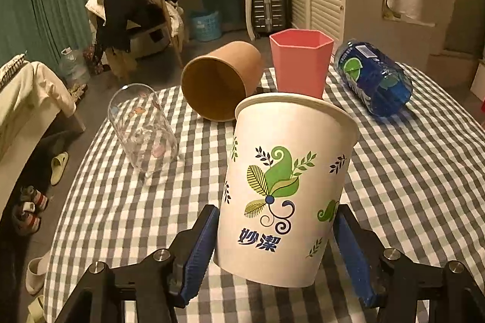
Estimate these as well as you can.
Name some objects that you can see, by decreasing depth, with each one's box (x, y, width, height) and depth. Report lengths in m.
1. blue plastic basket: [190, 11, 32, 31], 1.977 m
2. brown paper cup: [181, 41, 83, 81], 0.298 m
3. blue plastic bottle: [334, 40, 79, 77], 0.238 m
4. pink plastic cup: [270, 29, 64, 70], 0.214 m
5. clear glass cup: [108, 83, 70, 91], 0.210 m

